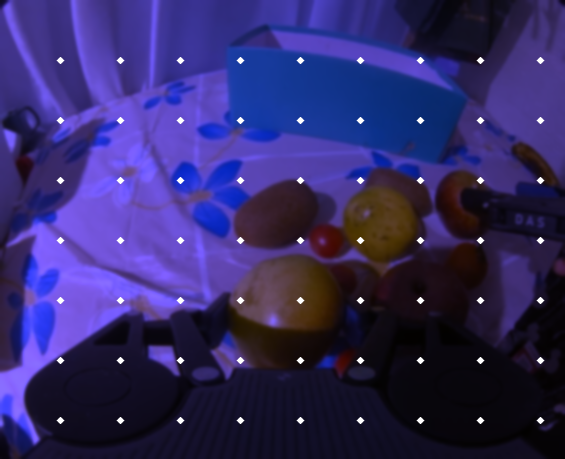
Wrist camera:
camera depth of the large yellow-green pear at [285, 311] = 10.8 centimetres.
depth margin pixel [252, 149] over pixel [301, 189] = 8.4 centimetres.
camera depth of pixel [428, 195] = 22.0 centimetres.
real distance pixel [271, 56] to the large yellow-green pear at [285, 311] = 25.5 centimetres.
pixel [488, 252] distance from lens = 22.5 centimetres.
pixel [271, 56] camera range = 23.6 centimetres.
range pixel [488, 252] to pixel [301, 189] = 21.8 centimetres.
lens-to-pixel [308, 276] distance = 11.6 centimetres.
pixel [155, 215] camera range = 22.6 centimetres.
